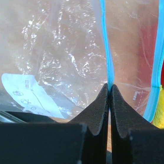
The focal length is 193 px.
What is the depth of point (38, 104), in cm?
35.1
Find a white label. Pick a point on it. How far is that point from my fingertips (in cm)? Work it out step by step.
Where the fingertips would meet: at (110, 89), depth ≈ 14.9 cm
White label: at (30, 96), depth ≈ 34.2 cm
Forward = object depth - fingertip depth = 34.2 - 14.9 = 19.3 cm
Right of the fingertips ≈ -14.3 cm
Down from the fingertips ≈ 3.8 cm
Distance = √(forward² + right² + down²) = √(19.3² + (-14.3)² + 3.8²) = 24.3 cm
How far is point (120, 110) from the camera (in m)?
0.10
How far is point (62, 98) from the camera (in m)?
0.36
